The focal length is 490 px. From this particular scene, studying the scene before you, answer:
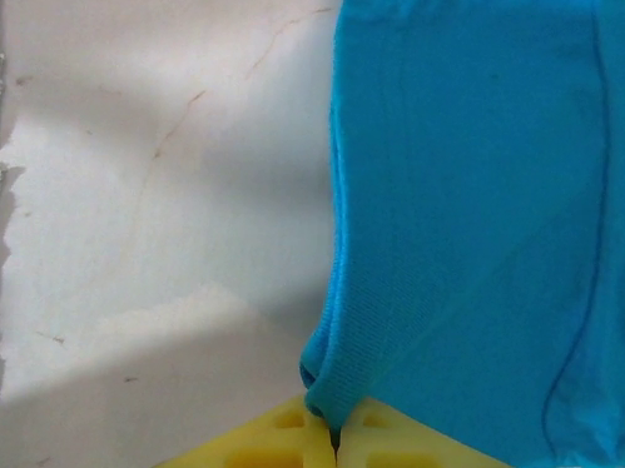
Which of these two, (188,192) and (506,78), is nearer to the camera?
(188,192)

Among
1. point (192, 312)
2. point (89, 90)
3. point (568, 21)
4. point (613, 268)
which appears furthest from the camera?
point (613, 268)

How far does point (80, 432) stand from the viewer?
0.453ft

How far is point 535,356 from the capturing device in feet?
0.628

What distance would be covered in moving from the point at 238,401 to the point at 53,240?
7.2 cm

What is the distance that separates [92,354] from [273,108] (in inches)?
3.30

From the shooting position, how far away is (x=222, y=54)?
0.423ft

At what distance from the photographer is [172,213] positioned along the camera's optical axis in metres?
0.134

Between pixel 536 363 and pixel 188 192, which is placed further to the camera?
pixel 536 363

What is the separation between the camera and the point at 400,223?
0.491 feet

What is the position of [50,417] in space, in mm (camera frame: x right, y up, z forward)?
(-71, -50, 134)

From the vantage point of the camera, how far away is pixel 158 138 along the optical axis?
12.8cm

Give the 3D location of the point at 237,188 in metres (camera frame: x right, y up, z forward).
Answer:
(-0.021, 0.013, 0.139)

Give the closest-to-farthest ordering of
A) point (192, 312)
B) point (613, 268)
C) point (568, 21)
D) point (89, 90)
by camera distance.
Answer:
1. point (89, 90)
2. point (192, 312)
3. point (568, 21)
4. point (613, 268)

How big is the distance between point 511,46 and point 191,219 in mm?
117

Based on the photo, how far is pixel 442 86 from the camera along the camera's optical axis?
152mm

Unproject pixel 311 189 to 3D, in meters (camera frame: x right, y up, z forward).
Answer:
(0.000, 0.013, 0.147)

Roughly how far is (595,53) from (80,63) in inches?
6.58

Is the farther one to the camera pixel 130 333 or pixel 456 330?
pixel 456 330

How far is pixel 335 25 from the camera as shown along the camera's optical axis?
138mm

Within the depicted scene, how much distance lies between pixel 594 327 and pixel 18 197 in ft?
0.688

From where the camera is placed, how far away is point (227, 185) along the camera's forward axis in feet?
0.451

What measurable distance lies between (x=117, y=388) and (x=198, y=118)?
0.258ft
